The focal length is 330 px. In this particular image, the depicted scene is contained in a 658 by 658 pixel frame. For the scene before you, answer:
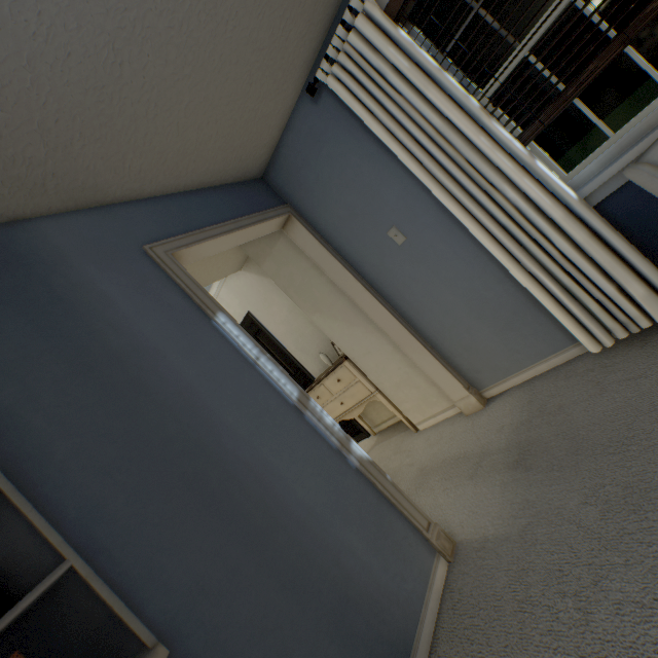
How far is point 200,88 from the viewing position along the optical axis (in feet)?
5.28

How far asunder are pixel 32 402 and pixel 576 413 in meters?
2.39

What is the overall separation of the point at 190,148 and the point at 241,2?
2.31 ft

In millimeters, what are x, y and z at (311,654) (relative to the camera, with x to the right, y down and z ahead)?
(-62, 1121, 1134)

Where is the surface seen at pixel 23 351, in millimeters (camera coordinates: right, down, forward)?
(-1093, 79, 1176)

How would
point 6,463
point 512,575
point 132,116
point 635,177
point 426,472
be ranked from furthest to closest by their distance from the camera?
point 426,472 → point 132,116 → point 512,575 → point 635,177 → point 6,463

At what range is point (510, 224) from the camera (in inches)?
70.1

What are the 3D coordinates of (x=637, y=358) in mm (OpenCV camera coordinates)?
(1598, 152, 1701)

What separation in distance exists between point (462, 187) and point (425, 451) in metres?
1.97

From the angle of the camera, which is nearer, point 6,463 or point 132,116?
point 6,463

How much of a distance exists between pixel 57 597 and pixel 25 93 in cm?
158

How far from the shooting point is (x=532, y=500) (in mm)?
1526

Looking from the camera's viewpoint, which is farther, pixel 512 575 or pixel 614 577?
pixel 512 575

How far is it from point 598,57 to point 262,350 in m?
2.09

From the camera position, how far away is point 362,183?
228cm

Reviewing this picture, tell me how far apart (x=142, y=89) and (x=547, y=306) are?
227cm

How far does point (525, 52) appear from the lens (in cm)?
166

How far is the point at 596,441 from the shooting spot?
1.50 metres

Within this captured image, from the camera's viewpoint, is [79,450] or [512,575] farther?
[512,575]

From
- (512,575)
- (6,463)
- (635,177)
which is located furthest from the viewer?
(512,575)

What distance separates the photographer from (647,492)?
1.18 metres

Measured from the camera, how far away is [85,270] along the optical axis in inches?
57.5

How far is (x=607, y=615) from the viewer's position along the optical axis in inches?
39.4
